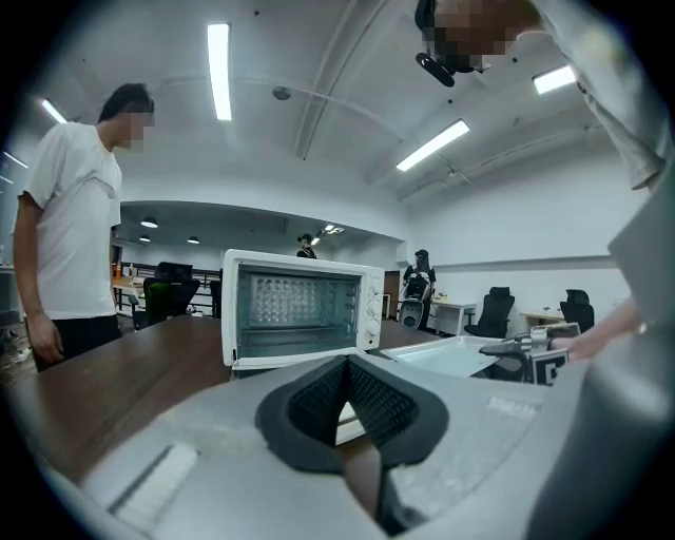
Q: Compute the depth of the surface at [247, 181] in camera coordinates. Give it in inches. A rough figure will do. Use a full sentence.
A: Looking through the camera, the surface at [247, 181] is about 94 inches away.
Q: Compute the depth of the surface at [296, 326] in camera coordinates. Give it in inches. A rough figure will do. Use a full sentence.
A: Looking through the camera, the surface at [296, 326] is about 23 inches away.
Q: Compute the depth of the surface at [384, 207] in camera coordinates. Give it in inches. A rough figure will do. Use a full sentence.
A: Looking through the camera, the surface at [384, 207] is about 140 inches away.
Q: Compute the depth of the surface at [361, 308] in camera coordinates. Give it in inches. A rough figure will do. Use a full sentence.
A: Looking through the camera, the surface at [361, 308] is about 18 inches away.
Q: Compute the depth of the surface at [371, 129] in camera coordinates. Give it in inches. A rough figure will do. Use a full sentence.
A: Looking through the camera, the surface at [371, 129] is about 83 inches away.
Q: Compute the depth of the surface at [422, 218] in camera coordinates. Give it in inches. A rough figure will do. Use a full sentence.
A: Looking through the camera, the surface at [422, 218] is about 137 inches away.
